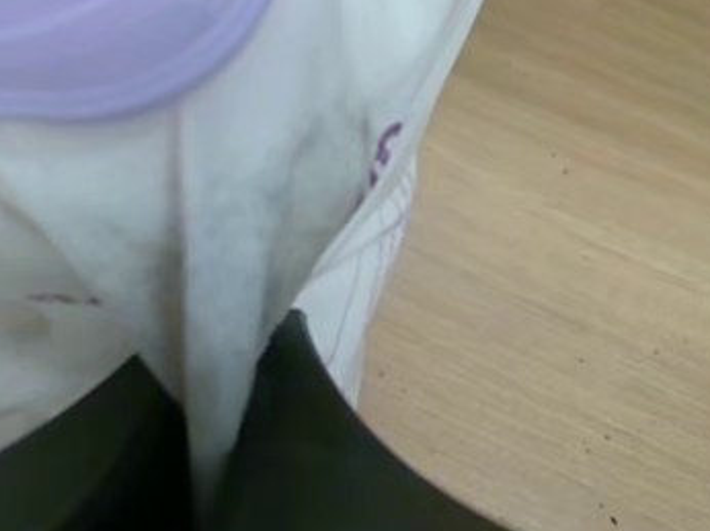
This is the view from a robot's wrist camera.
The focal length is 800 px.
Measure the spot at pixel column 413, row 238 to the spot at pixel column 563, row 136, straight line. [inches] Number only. 1.8
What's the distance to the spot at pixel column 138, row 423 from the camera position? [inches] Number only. 3.6
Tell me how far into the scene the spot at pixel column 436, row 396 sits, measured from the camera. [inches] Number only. 6.0
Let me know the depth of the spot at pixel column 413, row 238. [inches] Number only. 6.4
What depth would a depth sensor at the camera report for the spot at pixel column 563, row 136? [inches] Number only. 7.1
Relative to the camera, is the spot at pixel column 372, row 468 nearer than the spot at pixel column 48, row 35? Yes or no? yes
